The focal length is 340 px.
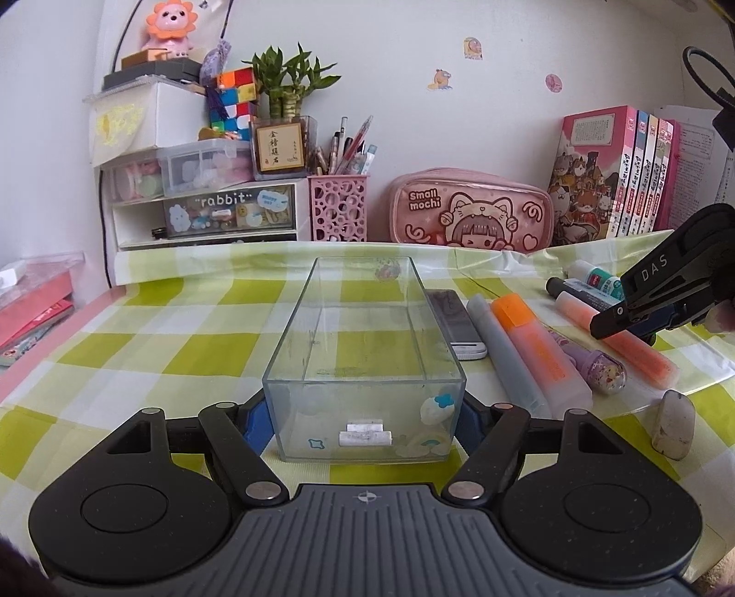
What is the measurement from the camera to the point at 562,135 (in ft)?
1.430

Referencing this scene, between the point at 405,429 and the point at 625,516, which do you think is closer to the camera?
the point at 625,516

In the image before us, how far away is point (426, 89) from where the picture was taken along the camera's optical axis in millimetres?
419

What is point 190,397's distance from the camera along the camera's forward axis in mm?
174

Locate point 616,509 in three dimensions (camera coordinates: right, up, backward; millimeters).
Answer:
(48, -39, -44)

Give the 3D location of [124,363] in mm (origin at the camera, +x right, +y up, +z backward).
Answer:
(-174, -39, -200)

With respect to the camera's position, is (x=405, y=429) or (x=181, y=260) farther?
(x=181, y=260)

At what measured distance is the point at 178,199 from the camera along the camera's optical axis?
1.040 feet

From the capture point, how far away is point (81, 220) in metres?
0.425

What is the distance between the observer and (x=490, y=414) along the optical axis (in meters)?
0.102

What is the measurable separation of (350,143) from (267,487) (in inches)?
17.51

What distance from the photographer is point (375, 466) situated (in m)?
0.129

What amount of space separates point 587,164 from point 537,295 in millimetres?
236

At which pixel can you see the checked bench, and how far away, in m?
(138, 349), 0.219 m

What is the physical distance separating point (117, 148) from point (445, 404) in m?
0.356

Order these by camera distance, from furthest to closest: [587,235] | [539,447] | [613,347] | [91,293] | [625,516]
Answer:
1. [91,293]
2. [587,235]
3. [613,347]
4. [539,447]
5. [625,516]

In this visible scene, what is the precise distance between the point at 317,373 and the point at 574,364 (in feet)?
0.519

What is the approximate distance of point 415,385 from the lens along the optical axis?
110 millimetres
